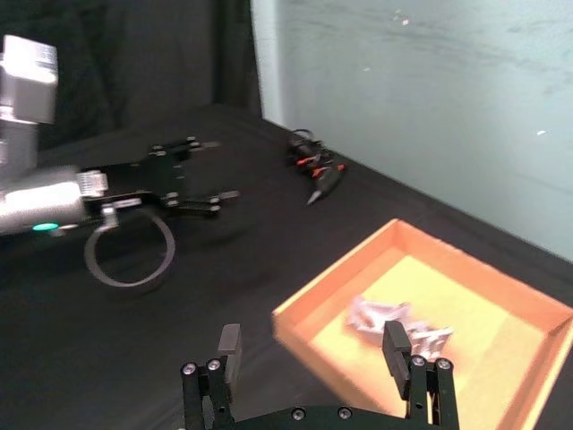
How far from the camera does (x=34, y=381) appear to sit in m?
0.310

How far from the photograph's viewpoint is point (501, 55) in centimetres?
62.7

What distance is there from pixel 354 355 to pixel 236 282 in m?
0.151

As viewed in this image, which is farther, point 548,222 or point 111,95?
point 111,95

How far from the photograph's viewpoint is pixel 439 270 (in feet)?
1.350

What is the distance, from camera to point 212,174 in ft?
1.936

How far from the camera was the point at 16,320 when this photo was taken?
35.9 centimetres

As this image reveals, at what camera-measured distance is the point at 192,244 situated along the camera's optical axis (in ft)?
1.484

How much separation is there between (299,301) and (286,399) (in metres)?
0.086

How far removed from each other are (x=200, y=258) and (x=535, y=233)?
67.5 cm

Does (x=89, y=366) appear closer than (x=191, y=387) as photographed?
No

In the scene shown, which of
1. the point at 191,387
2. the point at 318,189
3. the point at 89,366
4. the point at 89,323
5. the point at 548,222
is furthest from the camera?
the point at 548,222

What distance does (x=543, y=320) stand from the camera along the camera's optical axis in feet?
1.135

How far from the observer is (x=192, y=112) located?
2.664ft

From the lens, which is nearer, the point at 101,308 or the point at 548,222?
the point at 101,308

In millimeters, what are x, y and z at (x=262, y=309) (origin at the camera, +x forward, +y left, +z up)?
(373, 24, -99)

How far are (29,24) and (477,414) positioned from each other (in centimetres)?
89.8

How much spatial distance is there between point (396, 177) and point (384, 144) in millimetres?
93

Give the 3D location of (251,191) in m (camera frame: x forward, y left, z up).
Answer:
(0.550, 0.054, 0.038)

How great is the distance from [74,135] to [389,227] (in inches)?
28.56

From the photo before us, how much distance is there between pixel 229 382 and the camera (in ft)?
0.438

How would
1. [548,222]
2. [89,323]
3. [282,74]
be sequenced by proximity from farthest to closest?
[282,74] > [548,222] > [89,323]

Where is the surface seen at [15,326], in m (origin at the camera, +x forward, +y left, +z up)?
(0.353, 0.273, -0.112)
